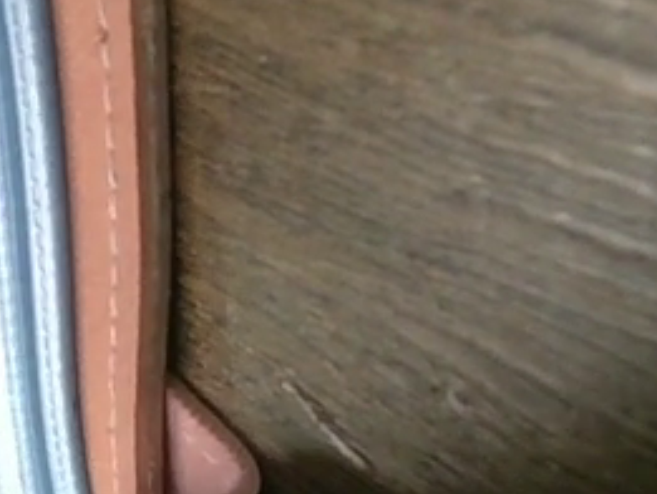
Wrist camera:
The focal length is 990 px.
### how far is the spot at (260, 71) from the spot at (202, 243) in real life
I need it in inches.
0.6 inches

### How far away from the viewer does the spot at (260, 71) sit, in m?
0.059 metres

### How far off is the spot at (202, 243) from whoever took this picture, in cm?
7.1 centimetres

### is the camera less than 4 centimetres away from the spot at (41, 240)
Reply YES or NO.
NO

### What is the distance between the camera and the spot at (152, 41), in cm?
6.2 centimetres

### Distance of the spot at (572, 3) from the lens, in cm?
4.4 centimetres

